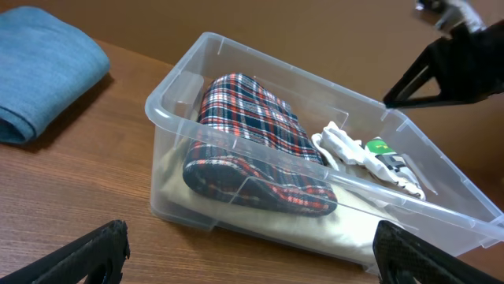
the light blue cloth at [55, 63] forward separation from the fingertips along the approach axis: 27.3 cm.
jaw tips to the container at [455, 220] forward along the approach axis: 11.7 cm.
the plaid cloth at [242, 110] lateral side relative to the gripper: Left.
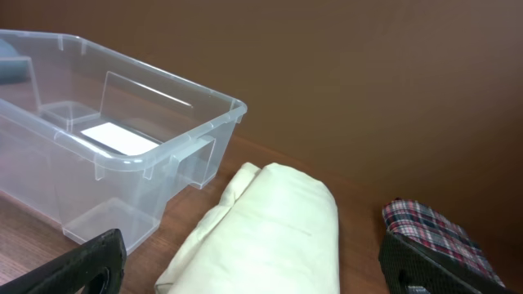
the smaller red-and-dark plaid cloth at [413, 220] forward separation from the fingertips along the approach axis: 27.2 cm.
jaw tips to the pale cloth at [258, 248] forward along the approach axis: 14.2 cm.
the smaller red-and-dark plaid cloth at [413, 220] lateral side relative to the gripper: Right.
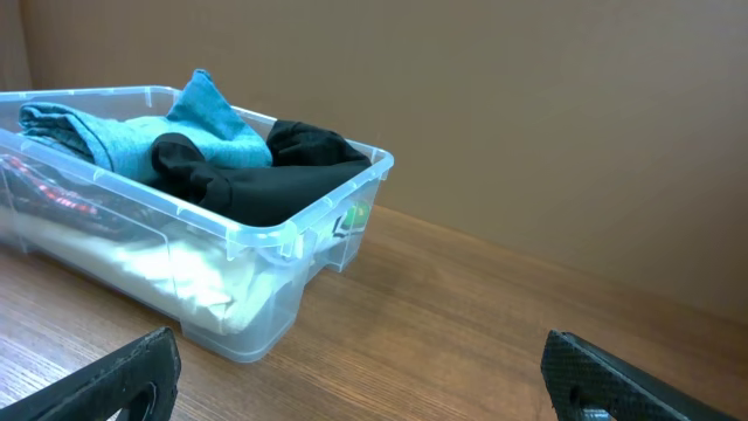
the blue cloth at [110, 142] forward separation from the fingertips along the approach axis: 24.6 cm.
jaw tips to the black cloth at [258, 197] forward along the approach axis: 21.6 cm.
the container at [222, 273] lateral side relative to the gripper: Left.
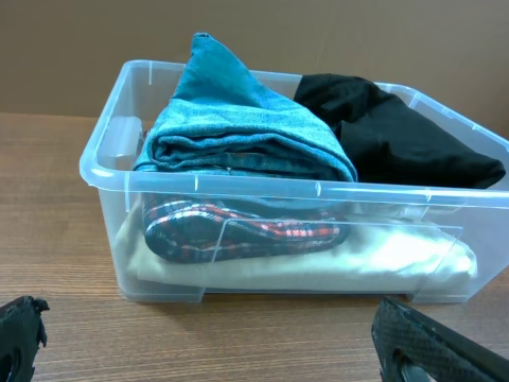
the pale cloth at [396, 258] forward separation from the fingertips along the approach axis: 16.6 cm.
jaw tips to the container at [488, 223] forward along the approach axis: 15.8 cm.
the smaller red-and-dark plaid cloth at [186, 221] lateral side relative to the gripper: Left.
